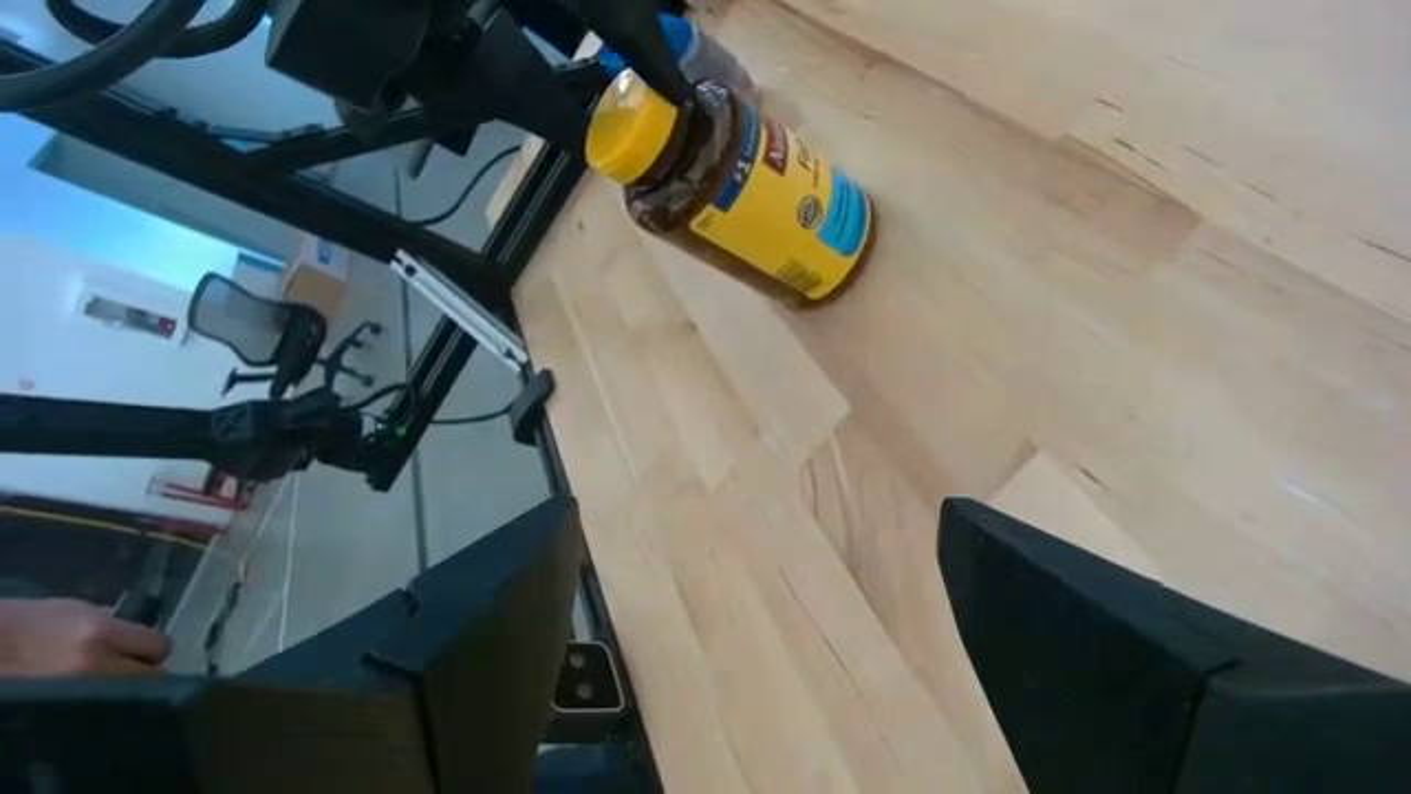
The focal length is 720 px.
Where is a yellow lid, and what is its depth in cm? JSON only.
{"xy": [633, 117], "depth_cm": 28.8}
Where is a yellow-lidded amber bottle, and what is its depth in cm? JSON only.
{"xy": [737, 190], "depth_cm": 30.1}
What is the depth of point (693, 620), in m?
0.371
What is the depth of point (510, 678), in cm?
7.8
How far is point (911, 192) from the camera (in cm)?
34.5
